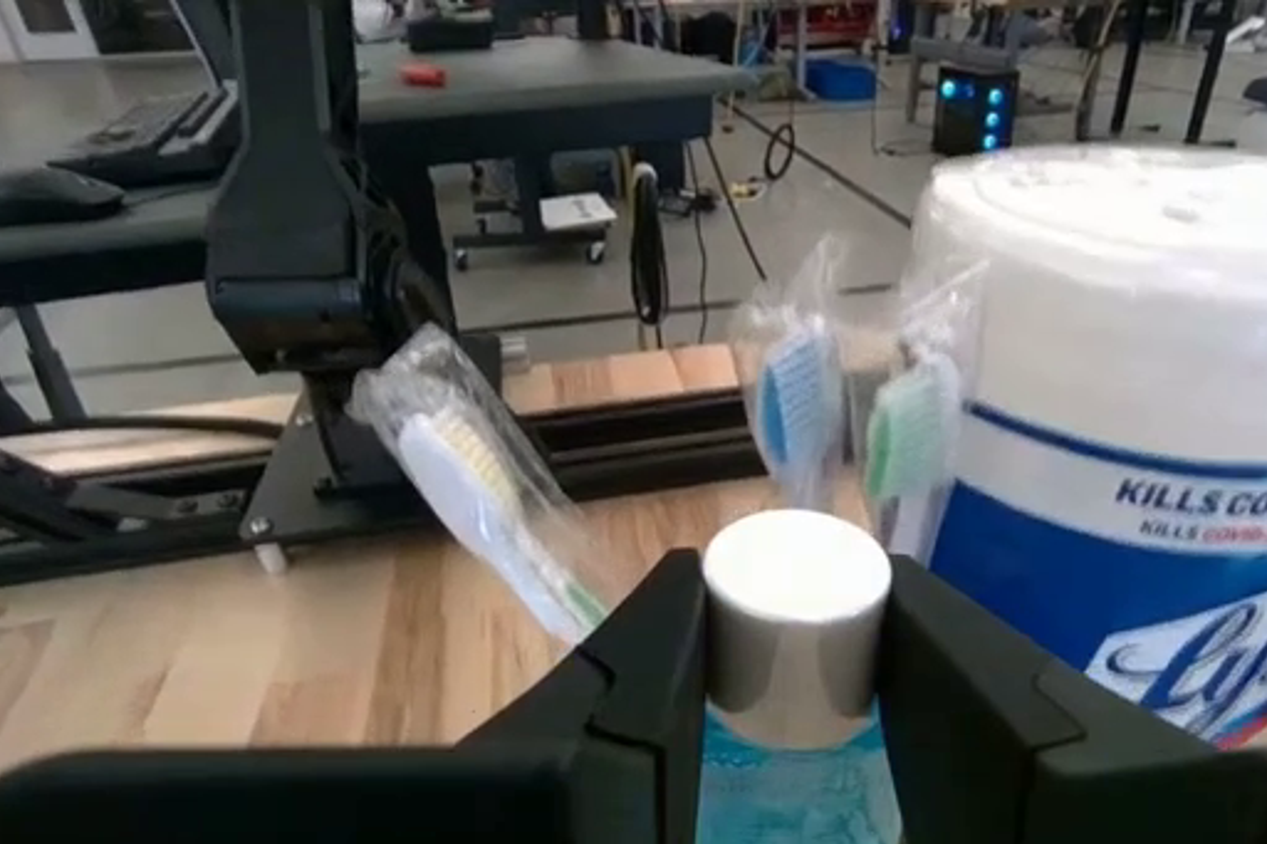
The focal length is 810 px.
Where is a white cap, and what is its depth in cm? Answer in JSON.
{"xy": [798, 572], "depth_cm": 9.3}
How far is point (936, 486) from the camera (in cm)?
16.1
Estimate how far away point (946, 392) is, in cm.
15.2
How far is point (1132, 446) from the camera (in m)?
0.145
